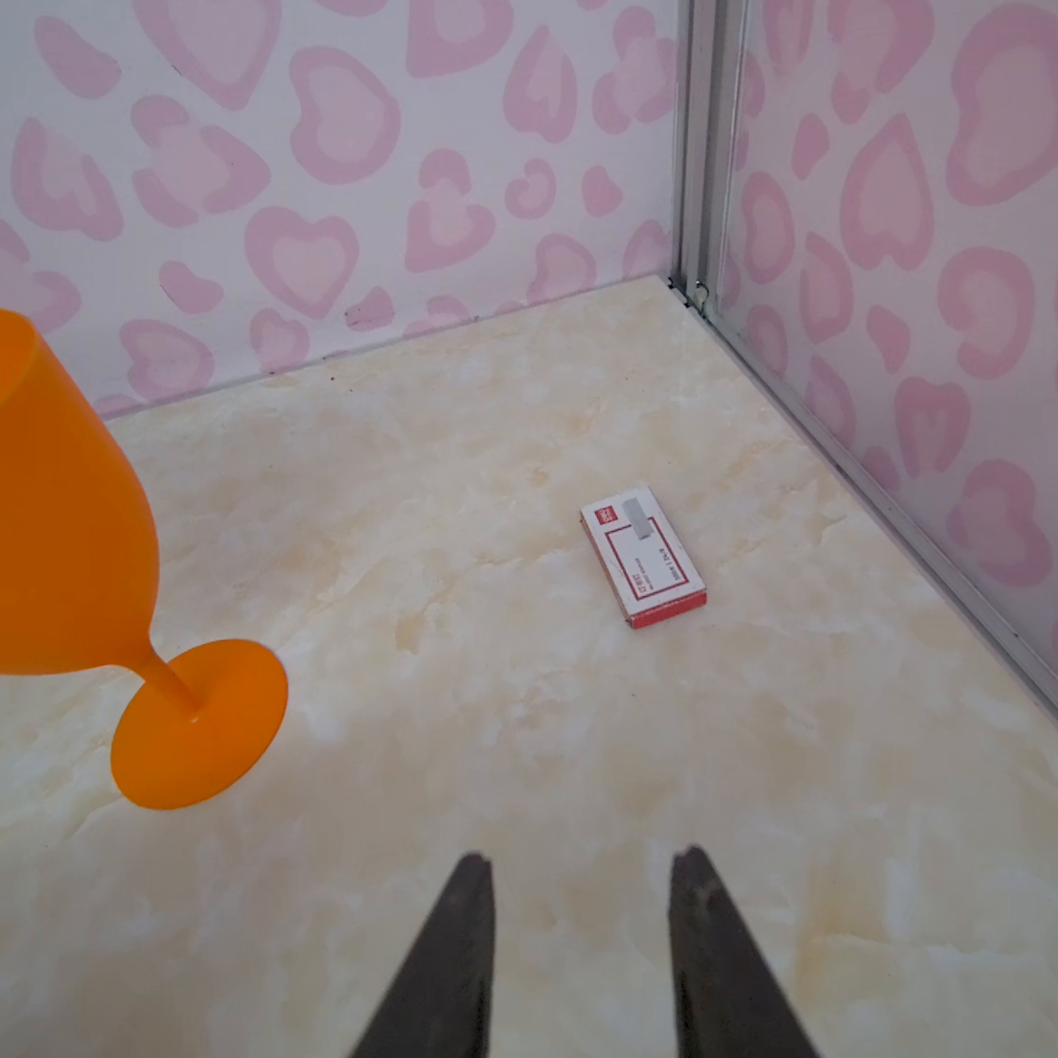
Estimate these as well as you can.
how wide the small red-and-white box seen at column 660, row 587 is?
4.1 cm
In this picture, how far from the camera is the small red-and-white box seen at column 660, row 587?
30.3 cm
